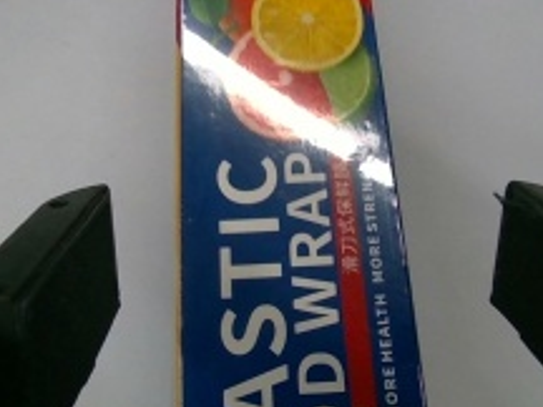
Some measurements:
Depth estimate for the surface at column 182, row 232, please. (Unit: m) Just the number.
0.122
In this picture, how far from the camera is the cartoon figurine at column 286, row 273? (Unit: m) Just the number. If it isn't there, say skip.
skip
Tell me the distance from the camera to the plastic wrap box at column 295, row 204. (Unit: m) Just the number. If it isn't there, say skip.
0.124
